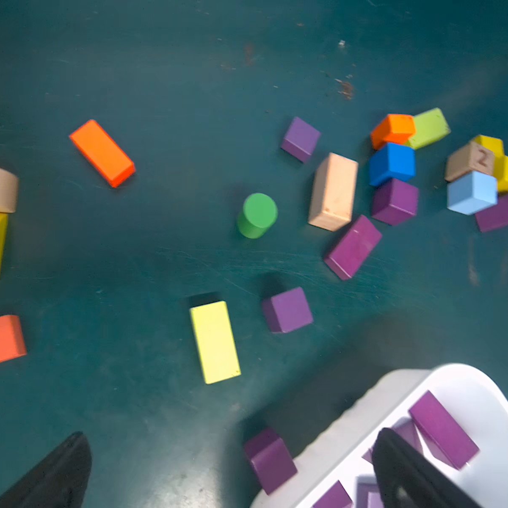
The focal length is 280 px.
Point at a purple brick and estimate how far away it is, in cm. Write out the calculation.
Pixel: (448, 441)
Opposite edges: (426, 444), (455, 420)
Size in the image = √((455 - 426)² + (444 - 420)²) = 38 px
Real size ≈ 3.4 cm
Depth = focal length · real size / size in the image = 280 · 3.4 / 38 = 25.1 cm
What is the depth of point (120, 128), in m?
0.26
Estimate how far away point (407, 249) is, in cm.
30.5
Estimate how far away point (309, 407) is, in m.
0.26
